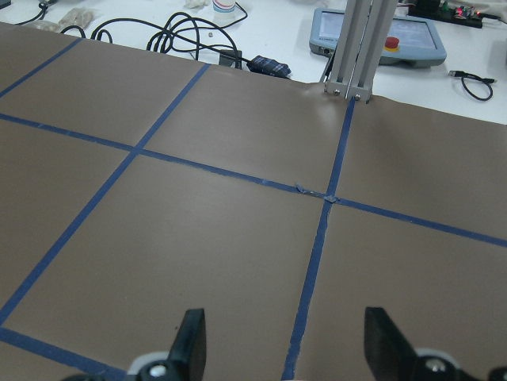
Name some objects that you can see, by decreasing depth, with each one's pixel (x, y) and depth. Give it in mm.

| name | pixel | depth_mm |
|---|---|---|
| clear plastic bag | [81, 17] | 867 |
| clear plastic bag | [42, 25] | 838 |
| black USB cable | [461, 75] | 787 |
| coiled black cable | [162, 41] | 745 |

